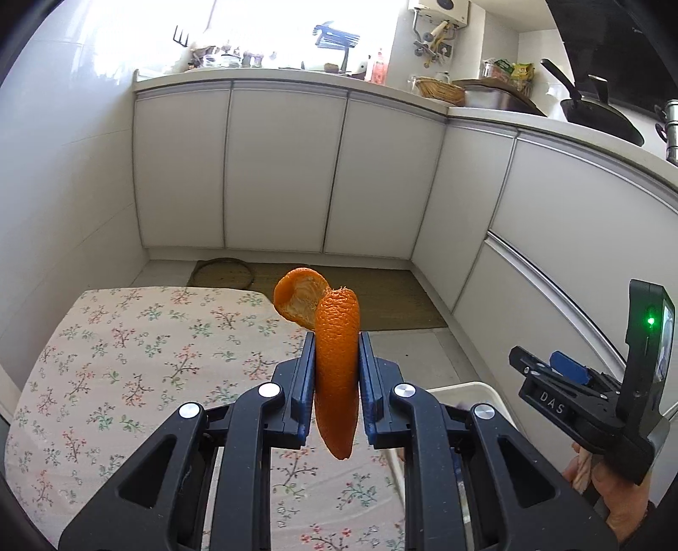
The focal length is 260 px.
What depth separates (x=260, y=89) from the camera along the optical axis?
681 millimetres

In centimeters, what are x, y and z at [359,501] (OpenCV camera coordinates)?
(2.4, 25.7, 21.7)

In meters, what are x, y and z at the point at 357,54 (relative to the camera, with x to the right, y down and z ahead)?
(0.096, -1.118, 0.960)

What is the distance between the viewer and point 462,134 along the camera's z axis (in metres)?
0.757

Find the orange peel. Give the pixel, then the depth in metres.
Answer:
(336,373), 0.101 metres

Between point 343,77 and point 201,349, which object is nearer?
point 201,349

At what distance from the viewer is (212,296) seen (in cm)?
46.4

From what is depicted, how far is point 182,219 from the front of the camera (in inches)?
34.61

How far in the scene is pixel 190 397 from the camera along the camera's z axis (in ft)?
0.955

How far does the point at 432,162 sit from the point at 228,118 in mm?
785

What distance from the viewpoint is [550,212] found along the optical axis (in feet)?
1.489

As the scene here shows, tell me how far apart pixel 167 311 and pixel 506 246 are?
81.0 cm

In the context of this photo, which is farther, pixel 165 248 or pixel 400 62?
pixel 400 62

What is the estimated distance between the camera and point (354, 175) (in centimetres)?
91.5

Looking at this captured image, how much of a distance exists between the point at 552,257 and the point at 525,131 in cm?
34.8

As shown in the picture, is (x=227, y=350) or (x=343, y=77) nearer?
(x=227, y=350)

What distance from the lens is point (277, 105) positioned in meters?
0.726

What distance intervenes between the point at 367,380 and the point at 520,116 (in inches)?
30.28
